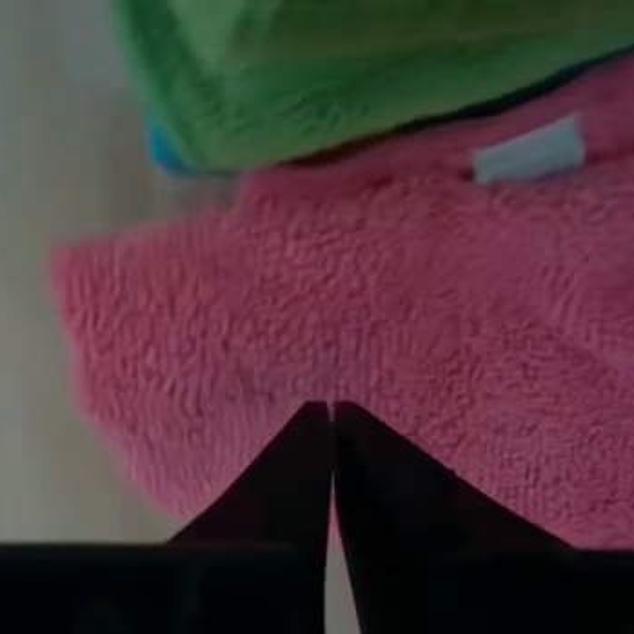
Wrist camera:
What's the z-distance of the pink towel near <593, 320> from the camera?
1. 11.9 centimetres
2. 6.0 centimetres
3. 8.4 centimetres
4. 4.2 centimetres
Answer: 1. 11.9 centimetres
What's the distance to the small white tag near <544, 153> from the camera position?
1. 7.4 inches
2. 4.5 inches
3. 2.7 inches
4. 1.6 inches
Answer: 2. 4.5 inches
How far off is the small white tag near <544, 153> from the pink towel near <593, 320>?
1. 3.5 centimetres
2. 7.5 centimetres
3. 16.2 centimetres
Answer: 1. 3.5 centimetres
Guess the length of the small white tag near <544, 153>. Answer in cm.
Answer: 2.1 centimetres
